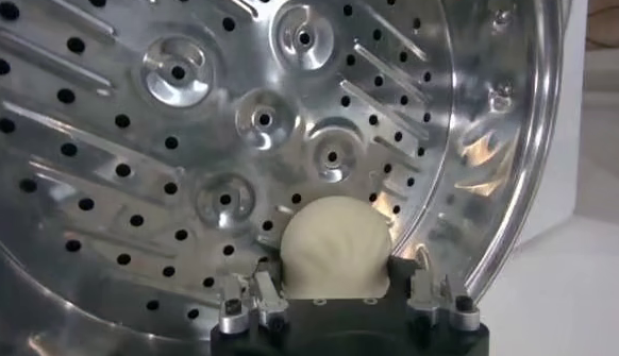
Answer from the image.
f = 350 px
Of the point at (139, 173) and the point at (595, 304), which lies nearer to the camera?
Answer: Looking at the point at (139, 173) and the point at (595, 304), what sits nearer the lens is the point at (139, 173).
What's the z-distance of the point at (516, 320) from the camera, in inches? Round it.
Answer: The distance between the lens and the point at (516, 320) is 18 inches.
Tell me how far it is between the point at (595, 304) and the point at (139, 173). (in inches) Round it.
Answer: The point at (595, 304) and the point at (139, 173) sit about 22 inches from each other.
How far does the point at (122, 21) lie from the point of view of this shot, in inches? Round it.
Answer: Measured from the camera, the point at (122, 21) is 7 inches away.
